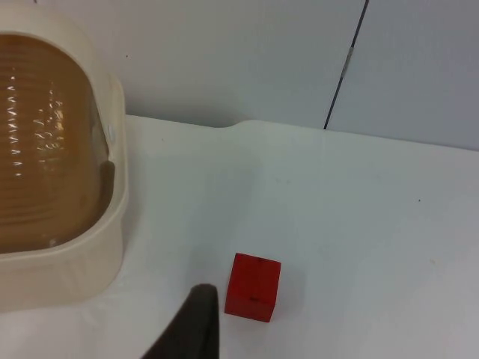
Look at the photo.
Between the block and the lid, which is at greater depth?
My answer is the block.

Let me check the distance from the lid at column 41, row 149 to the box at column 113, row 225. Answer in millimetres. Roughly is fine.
Around 87 mm.

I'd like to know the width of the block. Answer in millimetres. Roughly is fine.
My estimate is 51 mm.

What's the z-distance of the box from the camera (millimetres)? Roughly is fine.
Looks like 405 mm.

